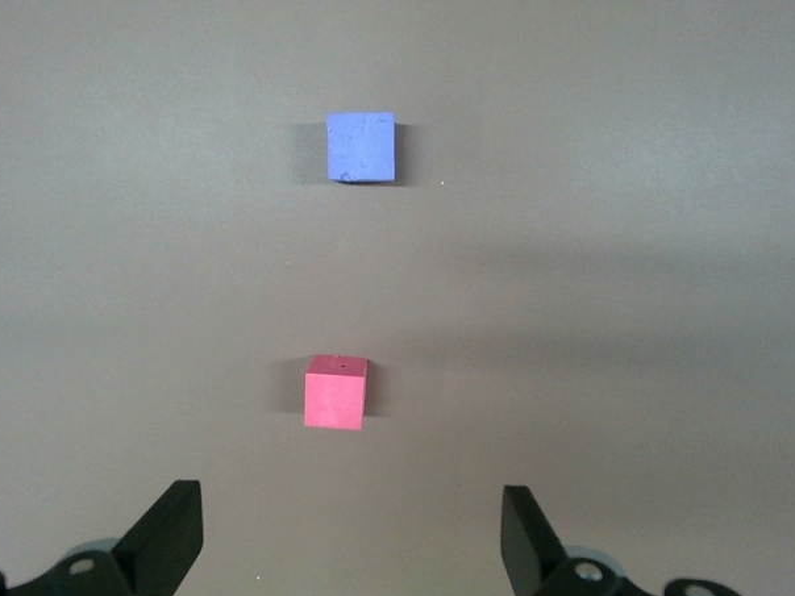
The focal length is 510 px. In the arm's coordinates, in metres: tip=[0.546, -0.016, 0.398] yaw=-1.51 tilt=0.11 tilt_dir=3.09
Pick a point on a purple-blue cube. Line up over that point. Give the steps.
Purple-blue cube: at (362, 148)
Spot straight below the gripper: (379, 305)
Gap right in the image ≈ -0.010 m
Gap up in the image ≈ 0.157 m
Image right, in the arm's axes = (cos(yaw), sin(yaw)) = (cos(-1.51), sin(-1.51)) = (0.061, -0.998)
Image up, in the arm's axes = (-sin(yaw), cos(yaw)) = (0.998, 0.061)
Move = gap right × image right + gap up × image up = -0.010 × (0.061, -0.998) + 0.157 × (0.998, 0.061) = (0.156, 0.020) m
Goal = tip + move = (0.546, -0.016) + (0.156, 0.020) = (0.702, 0.004) m
Length of the move = √(0.156² + 0.020²) = 0.157 m
Lined up before the move (within 0.02 m)? 0.157 ≥ 0.02, so no
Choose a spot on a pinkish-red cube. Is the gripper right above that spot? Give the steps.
Pinkish-red cube: at (336, 392)
Spot straight below the gripper: (379, 305)
Gap right in the image ≈ -0.045 m
Gap up in the image ≈ -0.079 m
Image right, in the arm's axes = (cos(yaw), sin(yaw)) = (cos(-1.51), sin(-1.51)) = (0.061, -0.998)
Image up, in the arm's axes = (-sin(yaw), cos(yaw)) = (0.998, 0.061)
Move = gap right × image right + gap up × image up = -0.045 × (0.061, -0.998) + (-0.079) × (0.998, 0.061) = (-0.082, 0.040) m
Goal = tip + move = (0.546, -0.016) + (-0.082, 0.040) = (0.464, 0.024) m
Length of the move = √((-0.082)² + 0.040²) = 0.091 m
Lined up (within 0.02 m)? 0.091 ≥ 0.02, so no
